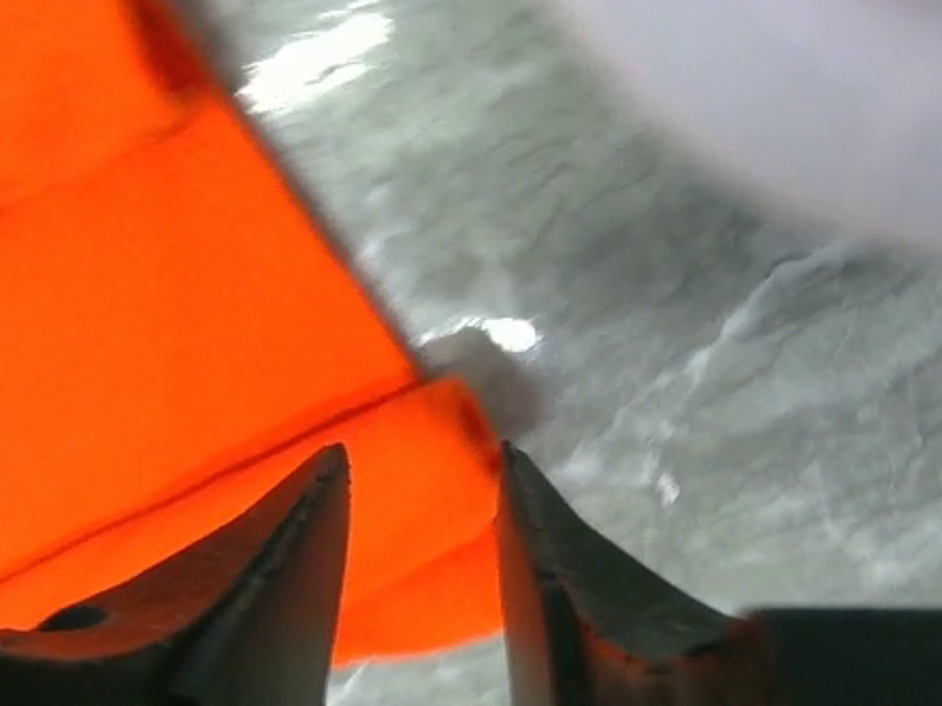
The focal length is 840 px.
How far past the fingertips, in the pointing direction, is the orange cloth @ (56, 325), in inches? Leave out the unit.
2.0
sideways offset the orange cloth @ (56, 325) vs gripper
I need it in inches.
left: 3.4
